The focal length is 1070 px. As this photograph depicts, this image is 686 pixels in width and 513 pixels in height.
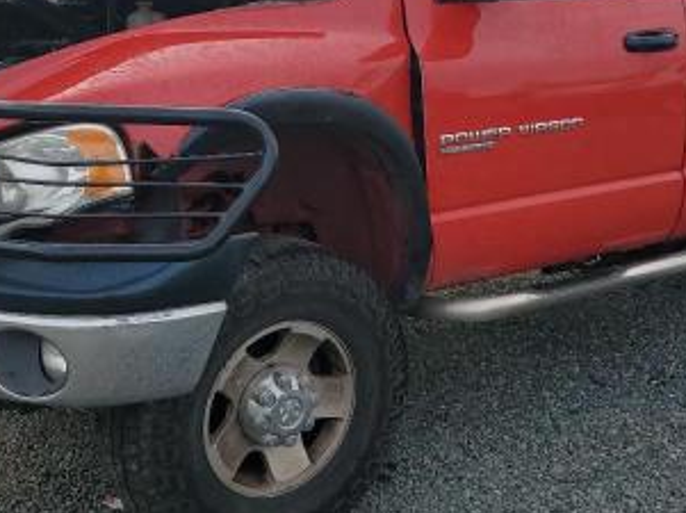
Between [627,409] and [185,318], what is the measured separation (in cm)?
185

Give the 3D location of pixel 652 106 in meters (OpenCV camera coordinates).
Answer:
(0.99, -0.48, 3.38)

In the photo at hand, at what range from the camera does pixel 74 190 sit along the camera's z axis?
2.41 metres

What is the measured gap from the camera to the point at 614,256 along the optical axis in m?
3.91

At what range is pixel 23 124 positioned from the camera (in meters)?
2.41

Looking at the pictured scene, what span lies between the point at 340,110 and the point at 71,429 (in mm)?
1440

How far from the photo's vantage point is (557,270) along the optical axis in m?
3.82

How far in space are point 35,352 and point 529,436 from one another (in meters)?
1.70

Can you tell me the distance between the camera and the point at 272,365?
2.70 metres

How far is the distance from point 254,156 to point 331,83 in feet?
1.44

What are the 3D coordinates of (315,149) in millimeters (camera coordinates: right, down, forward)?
(-75, -297, 2959)

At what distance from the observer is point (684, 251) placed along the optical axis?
3.85 m

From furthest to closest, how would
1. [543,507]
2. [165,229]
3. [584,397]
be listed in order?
[584,397], [543,507], [165,229]

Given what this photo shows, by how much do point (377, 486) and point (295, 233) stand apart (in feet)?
2.49

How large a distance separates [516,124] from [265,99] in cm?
83

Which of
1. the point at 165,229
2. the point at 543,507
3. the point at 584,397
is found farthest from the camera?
the point at 584,397

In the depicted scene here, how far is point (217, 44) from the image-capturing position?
8.46 ft

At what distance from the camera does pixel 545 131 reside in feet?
10.2

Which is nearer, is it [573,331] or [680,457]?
[680,457]

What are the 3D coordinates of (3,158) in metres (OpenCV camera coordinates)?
(-0.70, -0.20, 2.24)

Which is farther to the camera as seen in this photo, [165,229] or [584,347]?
[584,347]

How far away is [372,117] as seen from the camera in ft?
8.94
